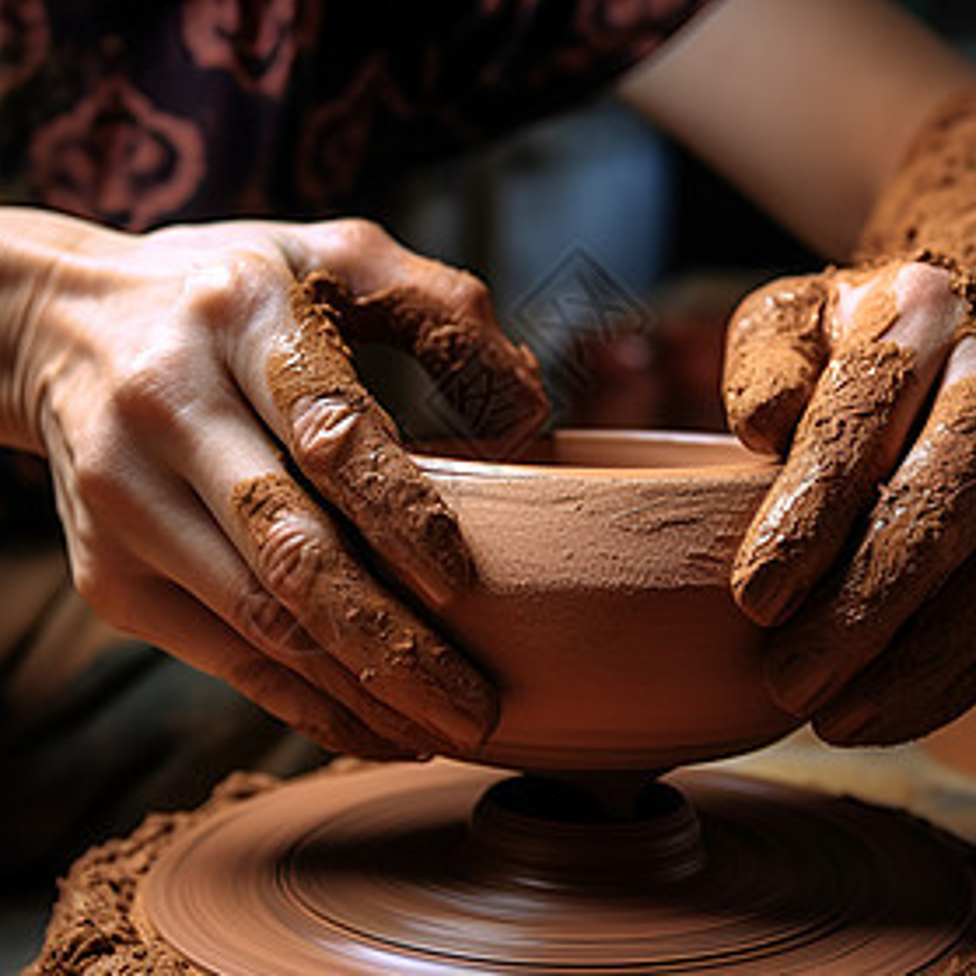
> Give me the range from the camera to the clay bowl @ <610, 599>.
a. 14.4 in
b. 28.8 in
b
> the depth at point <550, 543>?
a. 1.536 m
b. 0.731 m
b
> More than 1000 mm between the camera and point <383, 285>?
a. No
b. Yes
a
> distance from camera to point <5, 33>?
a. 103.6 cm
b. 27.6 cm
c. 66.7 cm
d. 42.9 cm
a
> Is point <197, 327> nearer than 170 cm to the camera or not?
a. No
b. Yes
b
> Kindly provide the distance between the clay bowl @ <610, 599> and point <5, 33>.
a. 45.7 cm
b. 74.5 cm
a
